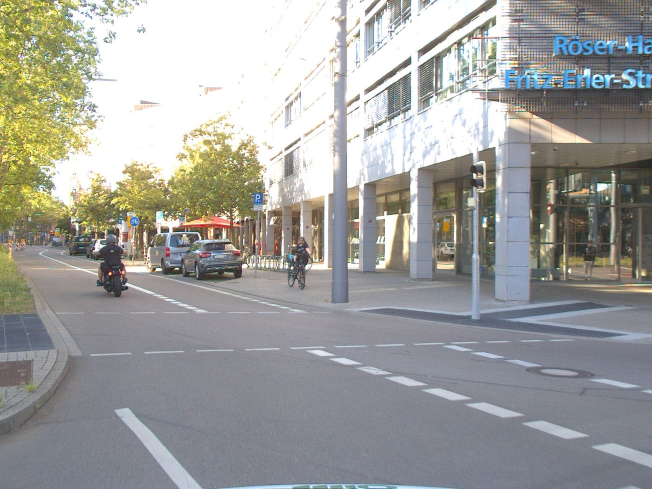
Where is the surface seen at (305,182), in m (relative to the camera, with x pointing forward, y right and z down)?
(39.14, -1.24, -3.49)

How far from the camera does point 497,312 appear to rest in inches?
525

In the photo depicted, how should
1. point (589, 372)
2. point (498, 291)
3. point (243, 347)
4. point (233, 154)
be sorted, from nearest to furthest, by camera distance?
point (589, 372) → point (243, 347) → point (498, 291) → point (233, 154)

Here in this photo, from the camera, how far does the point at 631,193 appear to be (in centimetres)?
2243

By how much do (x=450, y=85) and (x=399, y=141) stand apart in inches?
153

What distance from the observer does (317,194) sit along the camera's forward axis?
41.3m

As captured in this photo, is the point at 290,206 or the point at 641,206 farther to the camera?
the point at 290,206

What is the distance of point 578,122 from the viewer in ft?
55.1

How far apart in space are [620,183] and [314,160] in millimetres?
16260

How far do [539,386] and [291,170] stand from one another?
3732cm

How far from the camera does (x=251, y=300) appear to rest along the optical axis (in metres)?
14.4

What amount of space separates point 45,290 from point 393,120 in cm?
1433

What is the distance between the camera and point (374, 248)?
35.3 meters

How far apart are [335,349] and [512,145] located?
1047 cm

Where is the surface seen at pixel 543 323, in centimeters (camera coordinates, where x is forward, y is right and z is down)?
(1197, 393, 136)

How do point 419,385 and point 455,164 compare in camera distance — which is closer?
point 419,385

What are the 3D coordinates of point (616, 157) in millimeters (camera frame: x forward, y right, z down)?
(22012, 9629, -2759)

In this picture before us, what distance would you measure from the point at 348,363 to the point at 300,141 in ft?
111

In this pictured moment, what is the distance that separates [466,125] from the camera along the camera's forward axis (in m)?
19.1

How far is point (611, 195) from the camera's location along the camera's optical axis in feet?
72.1

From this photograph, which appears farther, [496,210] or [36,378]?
[496,210]

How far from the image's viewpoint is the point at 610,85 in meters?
16.3

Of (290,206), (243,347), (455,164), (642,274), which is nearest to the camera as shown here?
(243,347)
